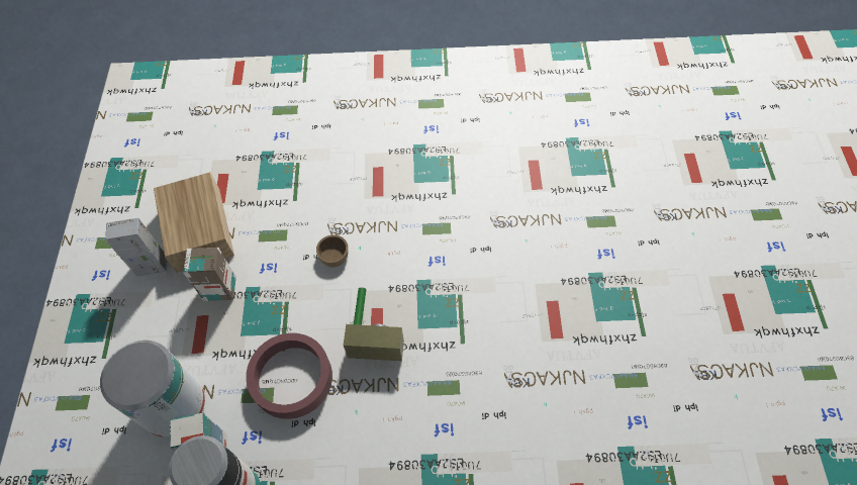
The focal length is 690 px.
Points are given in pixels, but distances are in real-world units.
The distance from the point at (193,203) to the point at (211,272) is 13.2cm.
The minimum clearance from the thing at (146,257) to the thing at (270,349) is 17.9cm.
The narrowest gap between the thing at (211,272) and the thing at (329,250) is 10.5cm.
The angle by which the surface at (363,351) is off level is 89 deg.
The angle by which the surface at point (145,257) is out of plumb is 0 deg.
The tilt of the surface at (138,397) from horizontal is 1 deg.
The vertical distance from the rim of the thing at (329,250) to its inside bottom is 1.3cm.
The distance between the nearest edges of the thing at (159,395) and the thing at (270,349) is 5.2cm.
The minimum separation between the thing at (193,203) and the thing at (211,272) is 2.2cm.
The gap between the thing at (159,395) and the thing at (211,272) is 9.5cm.
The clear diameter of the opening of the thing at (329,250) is 3.5cm.
